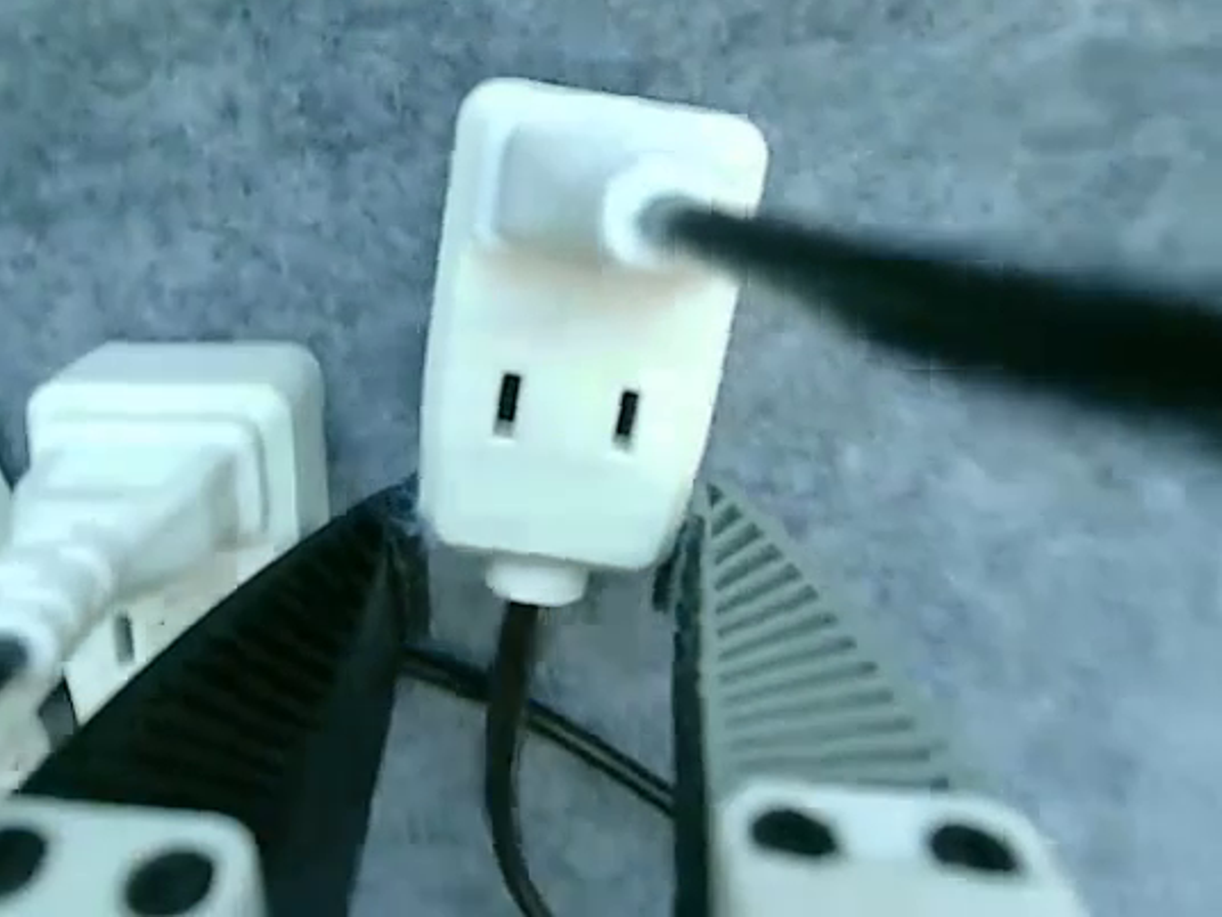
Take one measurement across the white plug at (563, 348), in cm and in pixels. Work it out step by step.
Actual span ≈ 2.8 cm
Opposite edges: (432, 328), (721, 372)
Span in pixels = √((721 − 432)² + (372 − 328)²) = 292 px
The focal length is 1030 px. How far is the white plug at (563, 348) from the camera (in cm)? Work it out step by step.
Depth = focal length × actual span / span in pixels = 1030 × 2.8 / 292 = 9.9 cm
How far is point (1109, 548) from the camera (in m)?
0.129
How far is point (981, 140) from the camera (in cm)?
11.1
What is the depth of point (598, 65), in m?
0.110
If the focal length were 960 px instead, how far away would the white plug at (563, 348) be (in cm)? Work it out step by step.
Depth = focal length × actual span / span in pixels = 960 × 2.8 / 292 = 9.2 cm
